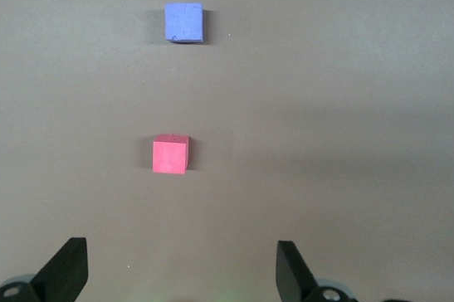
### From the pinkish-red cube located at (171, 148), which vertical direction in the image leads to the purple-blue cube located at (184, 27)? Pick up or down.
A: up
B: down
A

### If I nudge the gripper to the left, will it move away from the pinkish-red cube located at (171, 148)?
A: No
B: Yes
A

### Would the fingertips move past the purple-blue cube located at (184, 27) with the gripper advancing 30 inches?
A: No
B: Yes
B

